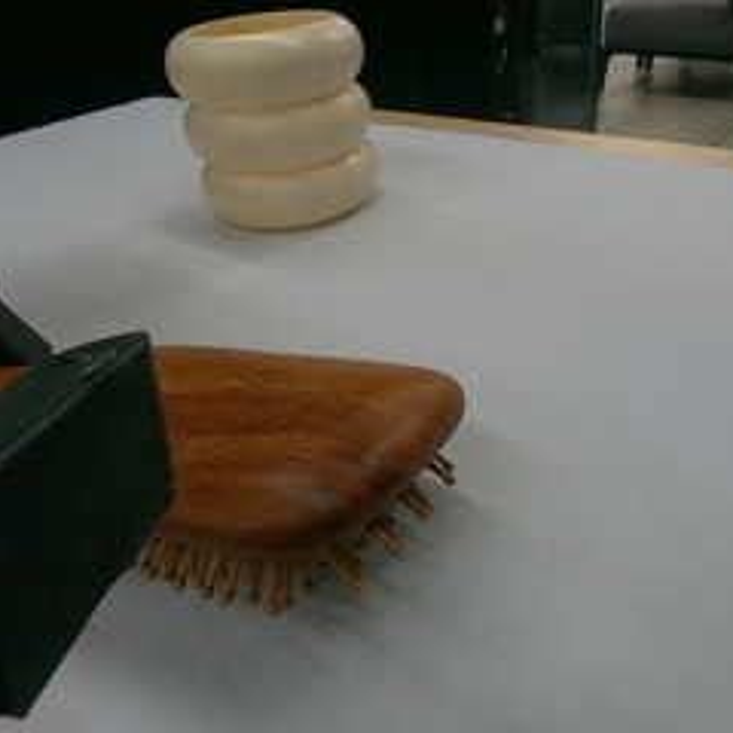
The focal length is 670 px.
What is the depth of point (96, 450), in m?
0.073
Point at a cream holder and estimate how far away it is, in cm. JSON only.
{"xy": [270, 117], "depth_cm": 33.4}
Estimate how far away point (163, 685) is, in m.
0.152
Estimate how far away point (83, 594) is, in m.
0.071
